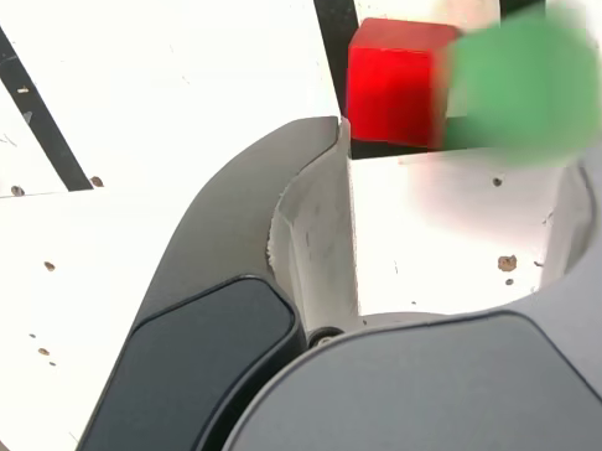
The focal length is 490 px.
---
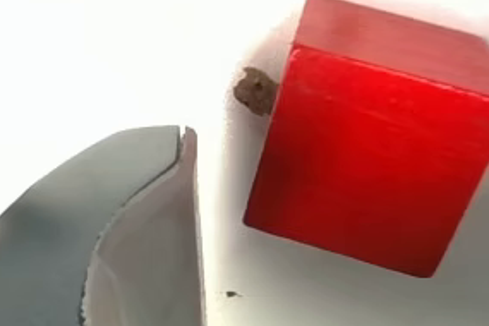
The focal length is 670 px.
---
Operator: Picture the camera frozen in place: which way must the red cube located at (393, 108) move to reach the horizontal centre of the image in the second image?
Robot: left
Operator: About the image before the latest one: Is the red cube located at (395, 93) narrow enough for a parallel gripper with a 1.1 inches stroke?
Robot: No
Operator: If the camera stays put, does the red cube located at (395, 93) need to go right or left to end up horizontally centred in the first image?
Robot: left
